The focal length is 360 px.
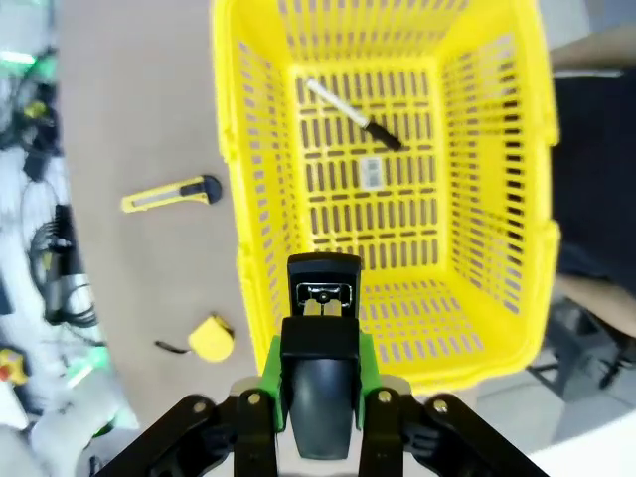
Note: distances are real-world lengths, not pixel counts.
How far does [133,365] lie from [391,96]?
0.556 m

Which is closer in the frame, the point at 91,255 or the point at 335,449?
the point at 335,449

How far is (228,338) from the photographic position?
0.477m

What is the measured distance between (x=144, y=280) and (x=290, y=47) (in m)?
0.369

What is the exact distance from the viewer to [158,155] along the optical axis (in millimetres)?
433

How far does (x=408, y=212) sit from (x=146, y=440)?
1.341 feet

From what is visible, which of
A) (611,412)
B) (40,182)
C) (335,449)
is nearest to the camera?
(335,449)

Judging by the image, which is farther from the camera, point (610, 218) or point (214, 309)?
point (214, 309)

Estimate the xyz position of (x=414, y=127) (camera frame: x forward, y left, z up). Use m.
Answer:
(0.416, -0.118, 0.149)

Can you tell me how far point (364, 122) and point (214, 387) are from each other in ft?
1.450

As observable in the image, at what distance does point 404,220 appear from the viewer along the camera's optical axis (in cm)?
44.6

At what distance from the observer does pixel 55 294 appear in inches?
23.43

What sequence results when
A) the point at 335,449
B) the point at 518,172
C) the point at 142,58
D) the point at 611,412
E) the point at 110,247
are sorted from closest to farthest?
the point at 335,449 → the point at 518,172 → the point at 142,58 → the point at 110,247 → the point at 611,412

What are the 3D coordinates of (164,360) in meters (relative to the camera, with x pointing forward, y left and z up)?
(0.515, 0.242, -0.175)

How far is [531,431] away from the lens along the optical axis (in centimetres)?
168.8

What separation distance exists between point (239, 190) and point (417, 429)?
21.1 centimetres

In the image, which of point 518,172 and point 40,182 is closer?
point 518,172

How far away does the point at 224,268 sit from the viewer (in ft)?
1.552

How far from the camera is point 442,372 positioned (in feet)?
0.991

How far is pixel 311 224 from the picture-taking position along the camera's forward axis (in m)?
0.449

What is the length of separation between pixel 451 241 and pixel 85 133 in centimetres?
52.7

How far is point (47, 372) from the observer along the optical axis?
27.83 inches

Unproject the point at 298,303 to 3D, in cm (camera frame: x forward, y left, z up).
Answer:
(14.8, 0.8, -2.3)
